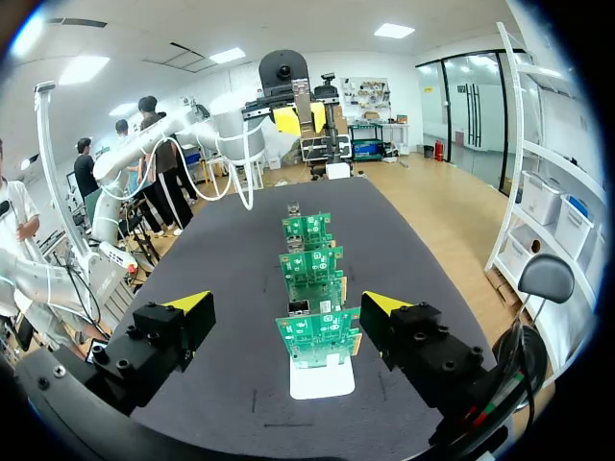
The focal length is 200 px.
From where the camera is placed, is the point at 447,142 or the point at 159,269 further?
the point at 447,142

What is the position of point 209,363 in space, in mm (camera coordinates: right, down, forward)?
(-127, 207, 228)

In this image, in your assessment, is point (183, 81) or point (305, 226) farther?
point (183, 81)

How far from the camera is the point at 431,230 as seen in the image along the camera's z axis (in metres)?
1.535

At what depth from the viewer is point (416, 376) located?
45 mm

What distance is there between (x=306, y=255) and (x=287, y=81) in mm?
229

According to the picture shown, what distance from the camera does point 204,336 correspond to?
8.6 cm

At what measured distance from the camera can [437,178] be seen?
250.7 centimetres

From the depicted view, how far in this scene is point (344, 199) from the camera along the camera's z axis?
0.636 meters

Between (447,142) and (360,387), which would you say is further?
(447,142)

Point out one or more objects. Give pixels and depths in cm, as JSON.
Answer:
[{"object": "module", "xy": [301, 96], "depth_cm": 16.0}]

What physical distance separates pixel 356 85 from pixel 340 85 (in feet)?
1.122

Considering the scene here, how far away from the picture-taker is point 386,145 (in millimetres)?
3470

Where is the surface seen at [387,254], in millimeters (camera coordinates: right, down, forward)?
(191, 62, 385)

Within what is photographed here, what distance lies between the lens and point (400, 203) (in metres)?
2.046

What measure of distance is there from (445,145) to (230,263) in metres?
4.608

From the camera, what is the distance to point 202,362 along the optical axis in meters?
0.229

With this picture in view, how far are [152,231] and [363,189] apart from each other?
118.39 inches
